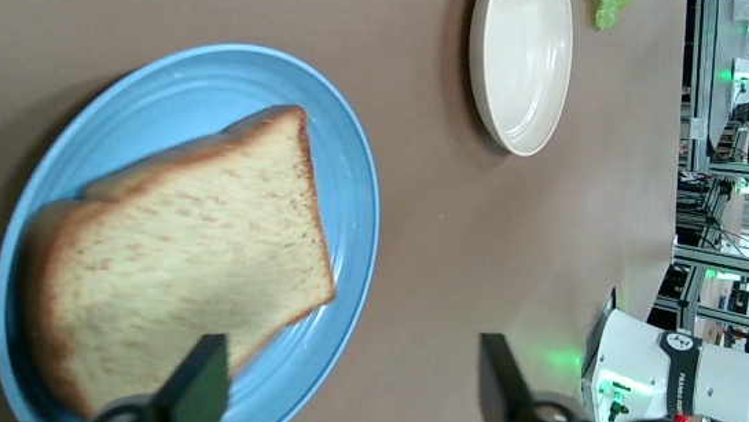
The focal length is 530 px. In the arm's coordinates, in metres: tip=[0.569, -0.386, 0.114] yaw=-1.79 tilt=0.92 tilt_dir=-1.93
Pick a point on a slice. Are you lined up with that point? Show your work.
Slice: at (198, 241)
Spot straight below the gripper: (179, 275)
Offset right in the picture ≈ 0.011 m
Offset up in the picture ≈ 0.012 m
Picture right, in the arm's axes = (cos(yaw), sin(yaw)) = (cos(-1.79), sin(-1.79)) = (-0.217, -0.976)
Picture up, in the arm's axes = (-sin(yaw), cos(yaw)) = (0.976, -0.217)
Move = offset right × picture right + offset up × picture up = 0.011 × (-0.217, -0.976) + 0.012 × (0.976, -0.217) = (0.009, -0.013) m
Target = tip + move = (0.569, -0.386) + (0.009, -0.013) = (0.578, -0.399) m
Length of the move = √(0.009² + (-0.013)²) = 0.016 m
Lined up (within 0.02 m)? 0.016 < 0.02, so yes
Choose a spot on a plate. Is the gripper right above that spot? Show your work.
Plate: at (522, 15)
Spot straight below the gripper: (179, 275)
Offset right in the picture ≈ 0.390 m
Offset up in the picture ≈ 0.116 m
Picture right, in the arm's axes = (cos(yaw), sin(yaw)) = (cos(-1.79), sin(-1.79)) = (-0.217, -0.976)
Picture up, in the arm's axes = (-sin(yaw), cos(yaw)) = (0.976, -0.217)
Move = offset right × picture right + offset up × picture up = 0.390 × (-0.217, -0.976) + 0.116 × (0.976, -0.217) = (0.029, -0.406) m
Target = tip + move = (0.569, -0.386) + (0.029, -0.406) = (0.598, -0.792) m
Length of the move = √(0.029² + (-0.406)²) = 0.407 m
Lined up (within 0.02 m)? 0.407 ≥ 0.02, so no
